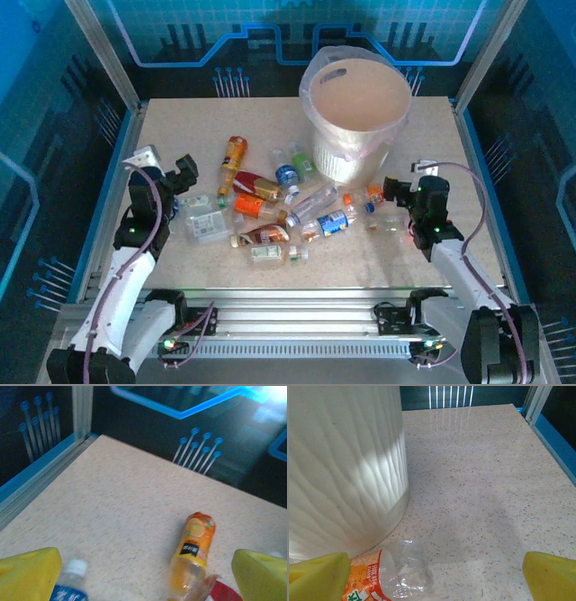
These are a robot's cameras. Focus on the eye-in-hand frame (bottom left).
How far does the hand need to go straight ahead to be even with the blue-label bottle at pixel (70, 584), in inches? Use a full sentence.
Depth-wise, along the approach, the blue-label bottle at pixel (70, 584) lies in front of the fingers by 3.2 inches.
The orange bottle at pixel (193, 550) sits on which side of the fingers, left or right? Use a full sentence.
In the photo, the orange bottle at pixel (193, 550) is found to the right of the gripper.
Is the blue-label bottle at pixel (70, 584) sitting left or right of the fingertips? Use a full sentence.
The blue-label bottle at pixel (70, 584) lies to the gripper's left.
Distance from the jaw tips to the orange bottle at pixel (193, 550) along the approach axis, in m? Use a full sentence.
In the gripper's forward direction, the gap from the tips to the orange bottle at pixel (193, 550) measures 0.166 metres.
